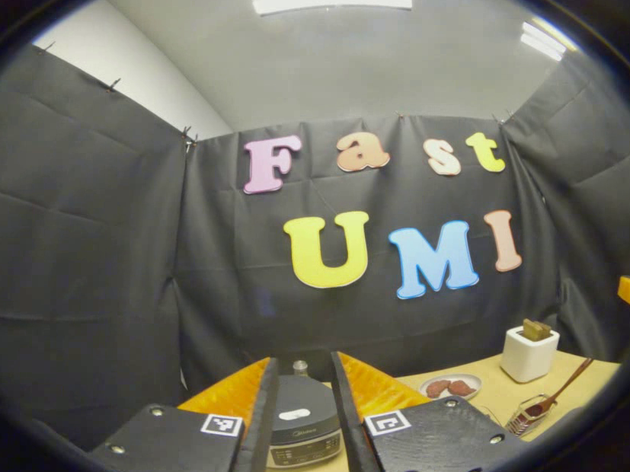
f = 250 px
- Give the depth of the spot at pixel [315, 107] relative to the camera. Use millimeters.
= 3082
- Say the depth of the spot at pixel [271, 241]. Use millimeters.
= 1081
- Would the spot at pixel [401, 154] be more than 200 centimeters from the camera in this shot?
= Nope
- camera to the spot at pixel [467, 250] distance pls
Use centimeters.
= 97.2
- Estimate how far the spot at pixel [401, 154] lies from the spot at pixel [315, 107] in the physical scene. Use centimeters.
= 253.2
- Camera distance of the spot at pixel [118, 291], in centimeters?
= 70.5
